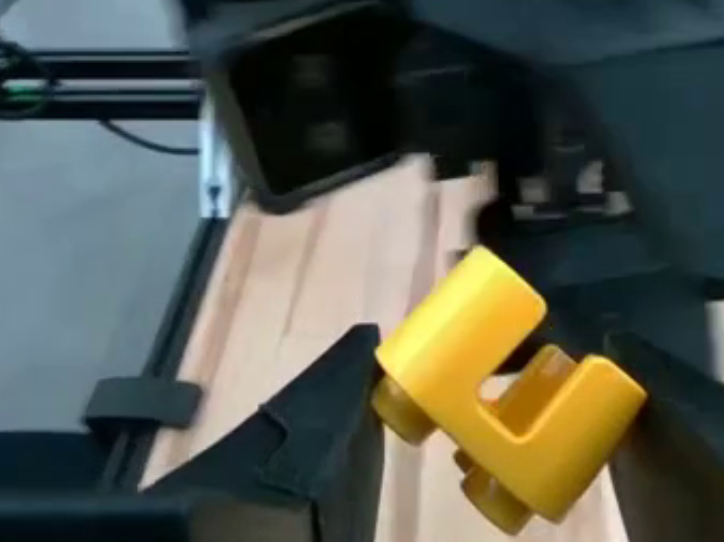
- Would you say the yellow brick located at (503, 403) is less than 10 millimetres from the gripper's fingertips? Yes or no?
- No
